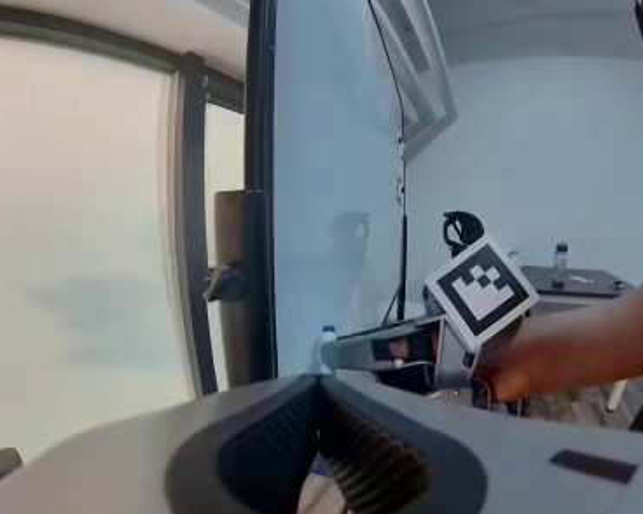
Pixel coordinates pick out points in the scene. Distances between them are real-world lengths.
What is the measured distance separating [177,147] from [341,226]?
85.5 centimetres

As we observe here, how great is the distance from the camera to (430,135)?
6.861 feet

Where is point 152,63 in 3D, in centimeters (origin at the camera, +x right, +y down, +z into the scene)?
(-63.2, -73.0, 74.7)

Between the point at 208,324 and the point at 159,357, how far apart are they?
0.801ft

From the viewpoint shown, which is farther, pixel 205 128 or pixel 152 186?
pixel 205 128

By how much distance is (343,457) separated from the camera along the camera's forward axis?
0.276 feet

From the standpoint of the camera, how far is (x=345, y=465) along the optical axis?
0.08 meters

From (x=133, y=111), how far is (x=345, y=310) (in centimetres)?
100.1

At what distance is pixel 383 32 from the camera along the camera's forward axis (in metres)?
0.99

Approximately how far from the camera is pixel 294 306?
0.761 feet

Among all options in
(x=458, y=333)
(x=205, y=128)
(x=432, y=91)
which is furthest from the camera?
(x=432, y=91)

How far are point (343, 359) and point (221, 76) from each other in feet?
4.08

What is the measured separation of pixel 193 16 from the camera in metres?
0.61

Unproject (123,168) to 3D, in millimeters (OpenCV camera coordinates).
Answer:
(-685, -303, 750)

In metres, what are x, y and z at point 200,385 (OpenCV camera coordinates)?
(-0.528, 0.570, 1.033)

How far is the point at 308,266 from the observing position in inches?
10.14

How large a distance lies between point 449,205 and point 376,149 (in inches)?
69.78

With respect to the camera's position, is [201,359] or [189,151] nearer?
[189,151]

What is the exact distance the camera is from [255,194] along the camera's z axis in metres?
0.16

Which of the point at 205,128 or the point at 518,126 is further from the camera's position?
the point at 518,126

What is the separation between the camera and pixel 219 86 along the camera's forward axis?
3.215ft

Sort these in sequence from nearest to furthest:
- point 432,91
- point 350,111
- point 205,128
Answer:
point 350,111, point 205,128, point 432,91

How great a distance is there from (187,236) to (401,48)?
138.6 centimetres
